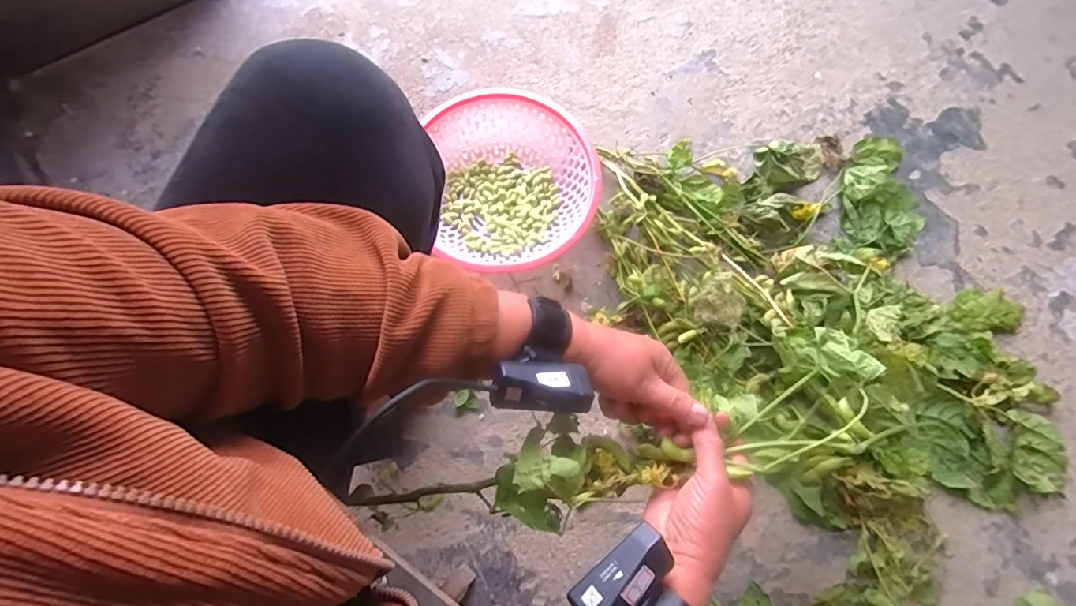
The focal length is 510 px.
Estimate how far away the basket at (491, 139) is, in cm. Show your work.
Opposite edges: (511, 88), (511, 273)
True span ≈ 27.6 cm
Span in pixels = 273 - 88 = 185 px
Distance from the camera = focal length × true span / span in pixels = 510 × 27.6 / 185 = 76.1 cm
